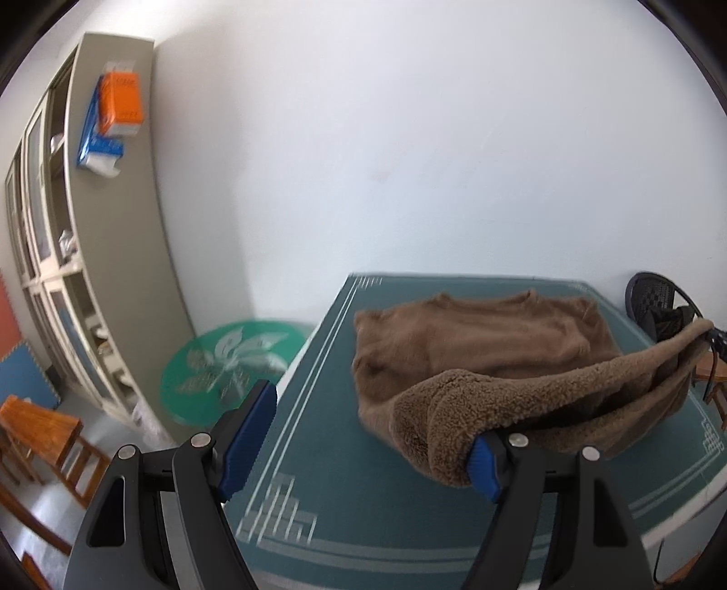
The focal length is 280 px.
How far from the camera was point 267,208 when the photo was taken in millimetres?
759

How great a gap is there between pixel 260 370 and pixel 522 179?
89.0cm

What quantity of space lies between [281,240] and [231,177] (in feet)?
0.859

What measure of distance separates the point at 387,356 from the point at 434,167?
54.7 centimetres

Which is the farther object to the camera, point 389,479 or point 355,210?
point 355,210

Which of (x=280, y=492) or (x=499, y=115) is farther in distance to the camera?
(x=499, y=115)

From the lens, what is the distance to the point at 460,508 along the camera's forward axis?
20.0cm

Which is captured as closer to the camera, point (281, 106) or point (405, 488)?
point (405, 488)

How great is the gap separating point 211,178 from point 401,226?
0.614 m

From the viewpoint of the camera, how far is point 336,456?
0.271 metres

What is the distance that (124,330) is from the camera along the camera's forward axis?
0.663 meters

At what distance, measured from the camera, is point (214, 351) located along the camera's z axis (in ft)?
2.481

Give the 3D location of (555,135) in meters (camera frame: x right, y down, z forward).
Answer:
(0.571, -0.502, 0.547)

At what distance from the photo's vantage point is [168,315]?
2.848ft

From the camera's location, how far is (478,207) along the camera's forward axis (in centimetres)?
69.4

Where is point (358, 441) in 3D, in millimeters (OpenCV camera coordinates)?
(-2, 152, 290)

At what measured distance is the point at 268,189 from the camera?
73.3 centimetres

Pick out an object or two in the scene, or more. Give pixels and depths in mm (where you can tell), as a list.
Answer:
- brown fleece sweater (491, 345): 400 mm
- tall cabinet (91, 272)
- round green glass table (227, 363)
